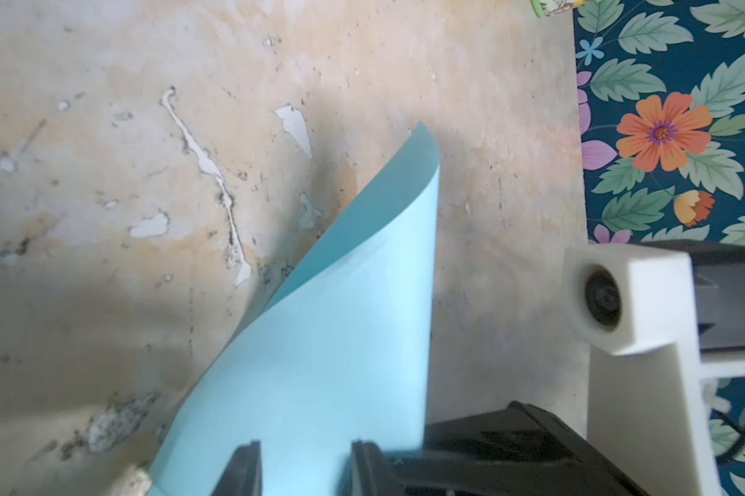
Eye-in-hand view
In the direction the gripper is pointing, how far off is the paper at pixel 317,381, in centimetres?

About 2.6 cm.

Give the lateral move that would center the gripper on the paper at pixel 317,381. Give it in centimetres.

Roughly 0.1 cm to the right for the paper at pixel 317,381.

